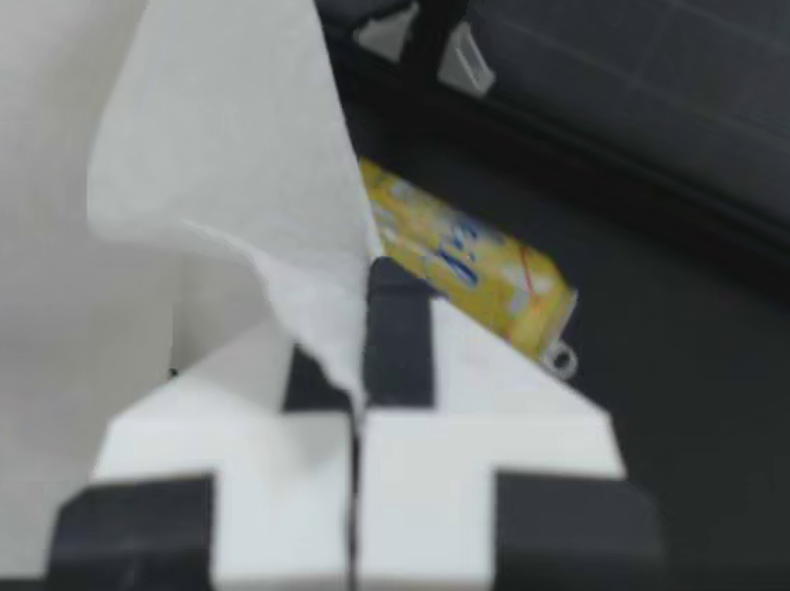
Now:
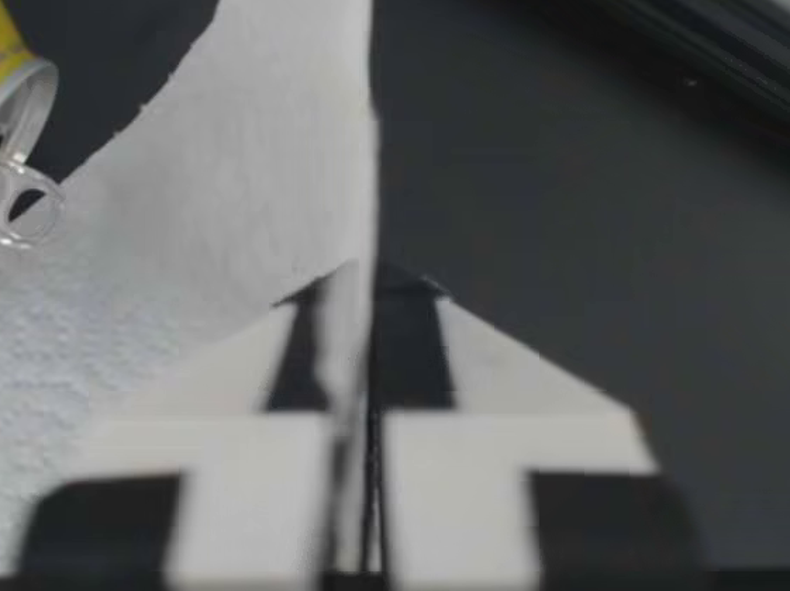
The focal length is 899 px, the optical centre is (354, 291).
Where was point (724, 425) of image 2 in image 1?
out of view
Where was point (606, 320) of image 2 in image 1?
out of view
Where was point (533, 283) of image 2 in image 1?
out of view
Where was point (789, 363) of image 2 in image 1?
out of view
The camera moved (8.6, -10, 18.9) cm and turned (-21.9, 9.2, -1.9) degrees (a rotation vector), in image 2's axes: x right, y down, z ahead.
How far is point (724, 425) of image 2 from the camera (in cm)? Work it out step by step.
In image 1: out of view, so can't triangulate
Depth by eye ≈ 25.6 cm
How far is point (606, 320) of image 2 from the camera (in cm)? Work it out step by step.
In image 1: out of view, so can't triangulate
Depth by eye ≈ 25.5 cm
